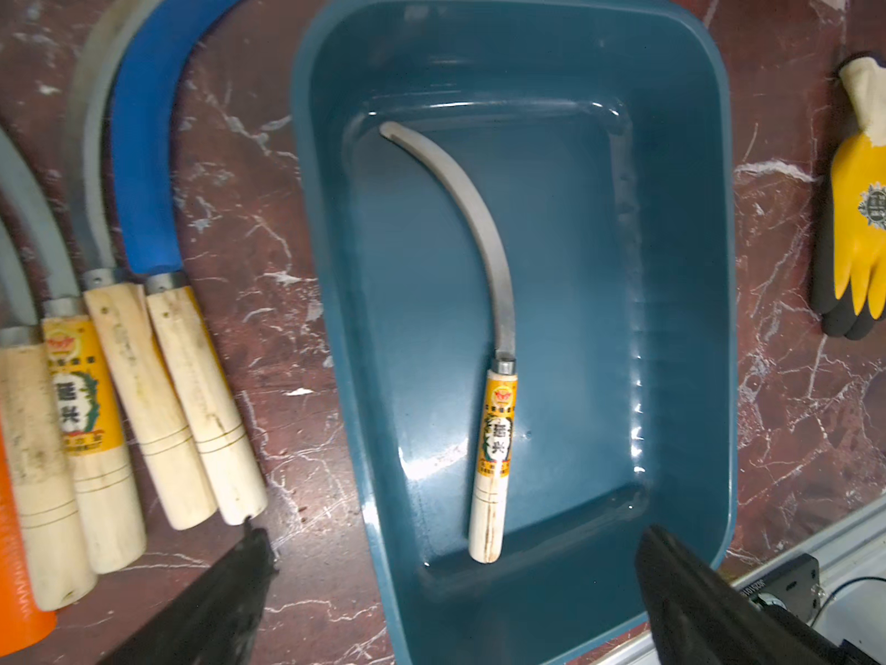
### For a straight-on approach to the blue-bladed sickle at (170, 33), what lateral and vertical repositioning does the gripper need first?
(A) right: 14.9 cm and up: 13.0 cm
(B) right: 14.9 cm and down: 13.0 cm
(C) left: 14.9 cm and down: 13.0 cm
(D) left: 14.9 cm and up: 13.0 cm
(D) left: 14.9 cm and up: 13.0 cm

